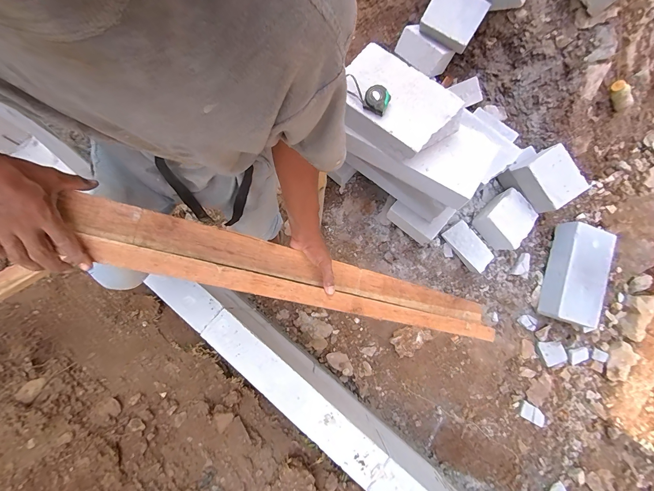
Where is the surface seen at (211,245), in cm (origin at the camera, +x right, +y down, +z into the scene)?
(-19.2, 0.0, 49.3)

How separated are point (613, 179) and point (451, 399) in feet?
3.927

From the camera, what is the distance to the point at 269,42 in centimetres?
17.1

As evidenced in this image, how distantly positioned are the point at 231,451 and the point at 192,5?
1178 mm

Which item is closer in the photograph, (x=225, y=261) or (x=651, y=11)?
(x=225, y=261)

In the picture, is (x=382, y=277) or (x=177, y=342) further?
(x=177, y=342)

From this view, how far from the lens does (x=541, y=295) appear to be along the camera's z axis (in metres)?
1.259

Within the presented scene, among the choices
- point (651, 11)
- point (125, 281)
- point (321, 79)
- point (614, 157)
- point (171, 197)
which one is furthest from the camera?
point (614, 157)

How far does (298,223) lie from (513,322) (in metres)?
1.178

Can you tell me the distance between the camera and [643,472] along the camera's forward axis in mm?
1225

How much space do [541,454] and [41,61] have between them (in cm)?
173.4

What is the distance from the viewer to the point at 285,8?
0.159 m

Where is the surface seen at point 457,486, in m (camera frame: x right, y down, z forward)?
(0.486, 0.894, 1.105)

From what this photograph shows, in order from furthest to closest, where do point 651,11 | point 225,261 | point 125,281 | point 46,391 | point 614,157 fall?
point 614,157 > point 651,11 > point 46,391 > point 125,281 > point 225,261

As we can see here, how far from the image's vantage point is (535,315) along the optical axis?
127.9 centimetres

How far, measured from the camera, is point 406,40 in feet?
3.878

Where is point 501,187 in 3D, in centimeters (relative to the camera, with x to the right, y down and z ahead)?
(73.3, -24.2, 124.9)

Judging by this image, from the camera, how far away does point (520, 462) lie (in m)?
1.178

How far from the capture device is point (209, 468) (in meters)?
0.924

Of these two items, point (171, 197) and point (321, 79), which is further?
point (171, 197)

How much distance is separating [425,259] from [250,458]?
0.957 meters

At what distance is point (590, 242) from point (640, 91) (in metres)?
0.679

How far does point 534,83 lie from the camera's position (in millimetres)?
1154
